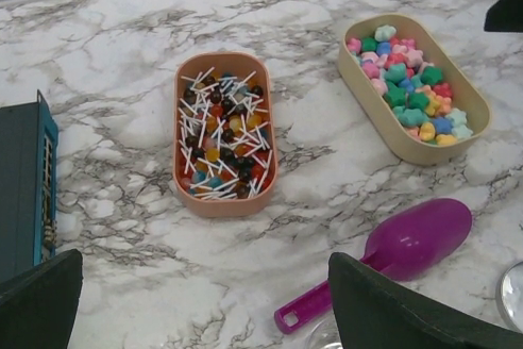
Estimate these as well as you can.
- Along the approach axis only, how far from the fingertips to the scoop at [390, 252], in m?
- Approx. 0.129 meters.
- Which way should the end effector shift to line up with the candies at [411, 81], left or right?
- Right.
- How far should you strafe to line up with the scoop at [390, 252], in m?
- Right: 0.157 meters.
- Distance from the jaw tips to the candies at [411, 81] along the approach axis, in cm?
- Approx. 33.6 centimeters.
